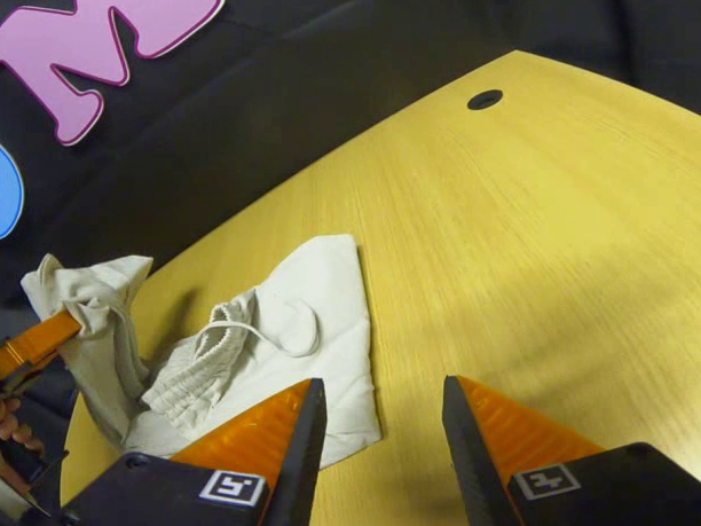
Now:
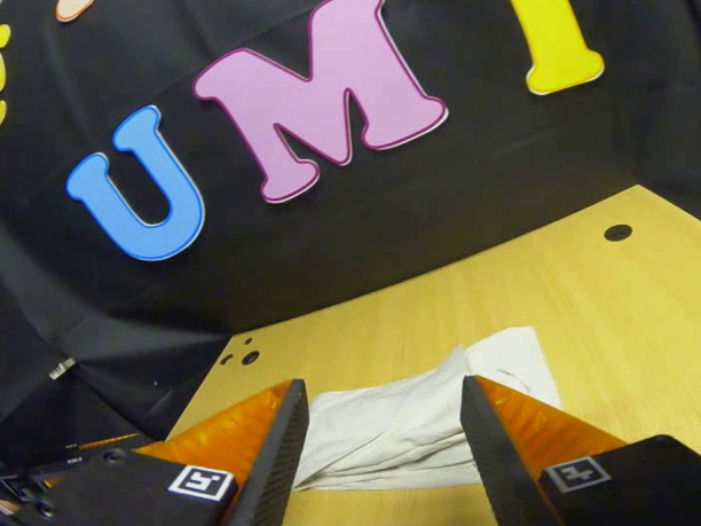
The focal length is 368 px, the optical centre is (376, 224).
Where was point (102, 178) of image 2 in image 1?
out of view
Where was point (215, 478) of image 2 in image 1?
on the gripper
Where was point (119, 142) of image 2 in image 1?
out of view
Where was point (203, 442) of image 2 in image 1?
on the gripper
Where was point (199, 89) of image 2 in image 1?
out of view
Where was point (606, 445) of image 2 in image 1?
on the gripper
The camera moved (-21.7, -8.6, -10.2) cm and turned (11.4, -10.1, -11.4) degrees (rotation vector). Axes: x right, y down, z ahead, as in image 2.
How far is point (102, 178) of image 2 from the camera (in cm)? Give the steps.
Same point in image 1: out of view, so can't triangulate
Depth ~ 58.3 cm
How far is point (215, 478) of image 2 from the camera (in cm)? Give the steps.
Same point in image 1: it moves with the camera, so can't triangulate
Depth ~ 6.5 cm
